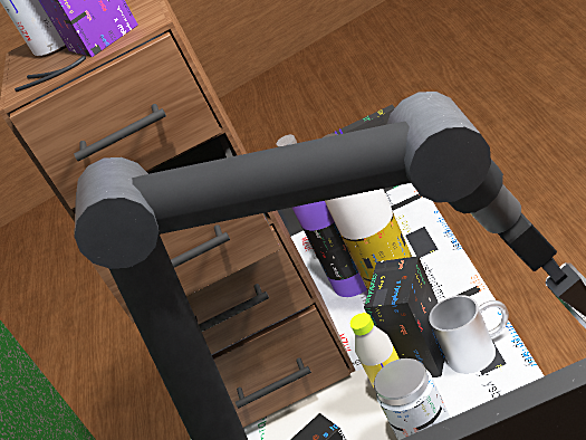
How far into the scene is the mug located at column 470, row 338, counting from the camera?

1.27 metres.

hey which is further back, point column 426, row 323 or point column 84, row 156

Point column 426, row 323.

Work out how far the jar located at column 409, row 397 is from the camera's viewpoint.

1.17 metres.

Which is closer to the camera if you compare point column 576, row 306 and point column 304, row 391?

Point column 576, row 306.

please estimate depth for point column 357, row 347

1.26 metres.

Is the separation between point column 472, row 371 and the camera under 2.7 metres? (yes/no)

Yes.

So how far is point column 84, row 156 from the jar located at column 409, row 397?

0.50 metres.

